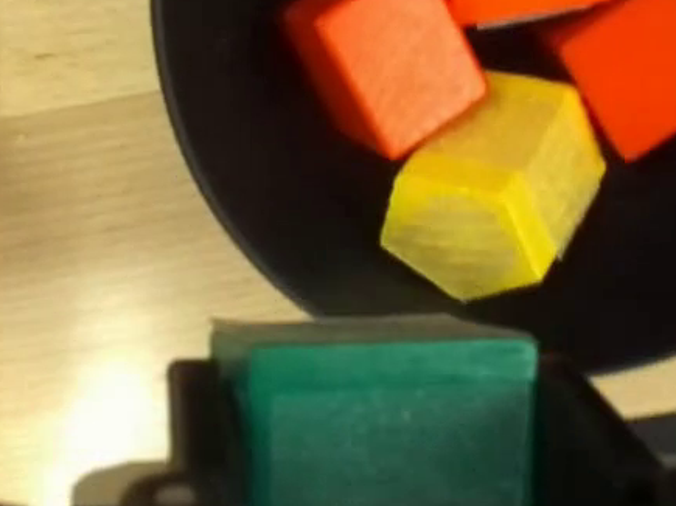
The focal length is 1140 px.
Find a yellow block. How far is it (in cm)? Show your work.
Location: (494, 187)
Edges: (431, 282), (569, 87)
Size in pixels = sqrt((569 - 431)^2 + (282 - 87)^2) = 239 px
Real size ≈ 5.3 cm
Distance from the camera = focal length * real size / size in pixels = 1140 * 5.3 / 239 = 25.3 cm
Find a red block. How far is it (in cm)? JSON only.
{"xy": [370, 27], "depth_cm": 24.2}
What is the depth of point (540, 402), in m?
0.15
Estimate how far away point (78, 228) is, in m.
0.31
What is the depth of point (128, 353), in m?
0.33
